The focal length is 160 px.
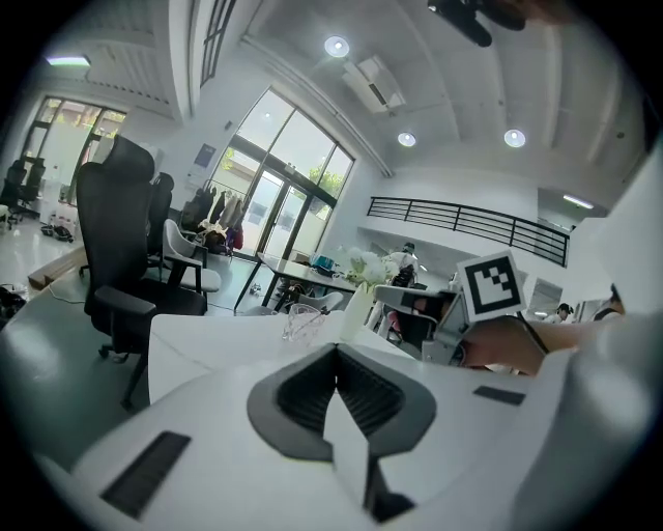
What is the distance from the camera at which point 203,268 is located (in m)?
1.191

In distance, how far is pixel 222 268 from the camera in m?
2.674

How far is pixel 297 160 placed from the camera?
12.231ft

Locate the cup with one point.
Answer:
(301,320)

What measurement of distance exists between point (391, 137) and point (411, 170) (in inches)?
53.76

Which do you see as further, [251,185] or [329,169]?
[329,169]

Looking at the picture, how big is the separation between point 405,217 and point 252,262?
15.192 ft

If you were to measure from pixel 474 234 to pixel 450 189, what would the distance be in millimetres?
1558

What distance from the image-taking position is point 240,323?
1.160 ft

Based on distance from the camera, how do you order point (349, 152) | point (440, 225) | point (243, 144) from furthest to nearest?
1. point (349, 152)
2. point (440, 225)
3. point (243, 144)

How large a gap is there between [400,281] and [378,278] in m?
1.983

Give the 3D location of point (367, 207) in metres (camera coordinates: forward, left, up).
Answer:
(5.534, -1.325, 2.240)

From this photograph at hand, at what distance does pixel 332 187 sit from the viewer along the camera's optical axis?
183.60 inches

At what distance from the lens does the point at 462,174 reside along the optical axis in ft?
11.035

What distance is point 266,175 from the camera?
11.252ft

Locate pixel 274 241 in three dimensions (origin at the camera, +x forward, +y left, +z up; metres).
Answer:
(4.139, 1.579, 0.747)

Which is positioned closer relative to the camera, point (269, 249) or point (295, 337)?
point (295, 337)

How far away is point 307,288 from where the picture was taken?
2.254 metres
